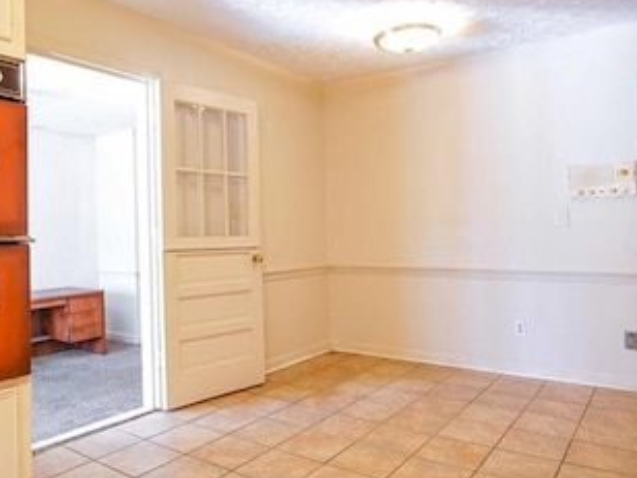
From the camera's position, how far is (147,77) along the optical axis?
3174 millimetres

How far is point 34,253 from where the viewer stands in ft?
16.7

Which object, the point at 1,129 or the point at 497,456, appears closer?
the point at 1,129

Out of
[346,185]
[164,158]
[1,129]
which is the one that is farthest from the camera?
[346,185]

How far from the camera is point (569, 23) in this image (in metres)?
3.48

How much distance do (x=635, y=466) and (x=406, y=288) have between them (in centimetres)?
216

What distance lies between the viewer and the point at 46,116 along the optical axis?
4.68m

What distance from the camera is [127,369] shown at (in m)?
4.28

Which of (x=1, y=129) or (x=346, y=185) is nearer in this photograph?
(x=1, y=129)

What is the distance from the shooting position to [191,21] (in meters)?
3.24

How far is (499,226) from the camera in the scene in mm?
4036

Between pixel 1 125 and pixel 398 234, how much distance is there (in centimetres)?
324

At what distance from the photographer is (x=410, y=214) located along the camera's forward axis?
4.42 m

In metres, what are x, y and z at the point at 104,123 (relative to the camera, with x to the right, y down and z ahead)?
(-2.11, -1.14, 5.00)

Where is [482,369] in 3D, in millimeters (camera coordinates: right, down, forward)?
(1241, 989, 4119)

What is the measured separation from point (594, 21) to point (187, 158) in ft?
9.14

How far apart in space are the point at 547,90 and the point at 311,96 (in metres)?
1.90

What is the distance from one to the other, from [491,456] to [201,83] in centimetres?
285

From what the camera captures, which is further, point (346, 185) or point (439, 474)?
point (346, 185)

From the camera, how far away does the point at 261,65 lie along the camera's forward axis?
13.4 ft

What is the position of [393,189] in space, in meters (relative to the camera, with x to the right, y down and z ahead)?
(0.62, -0.43, 4.49)

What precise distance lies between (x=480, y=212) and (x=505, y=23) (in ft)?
4.46

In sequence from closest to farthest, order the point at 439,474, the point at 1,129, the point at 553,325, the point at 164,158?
1. the point at 1,129
2. the point at 439,474
3. the point at 164,158
4. the point at 553,325
